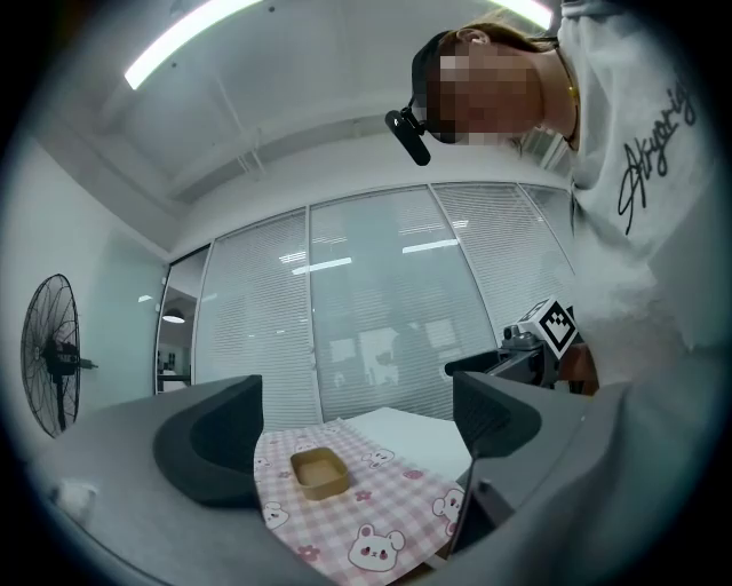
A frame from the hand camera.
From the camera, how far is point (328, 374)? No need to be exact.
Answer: I'd estimate 0.93 metres.
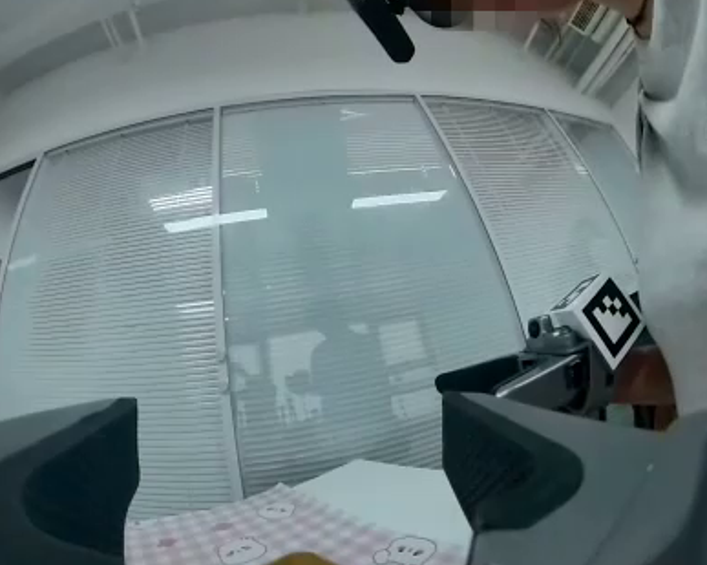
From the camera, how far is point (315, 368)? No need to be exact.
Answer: I'd estimate 0.86 metres.
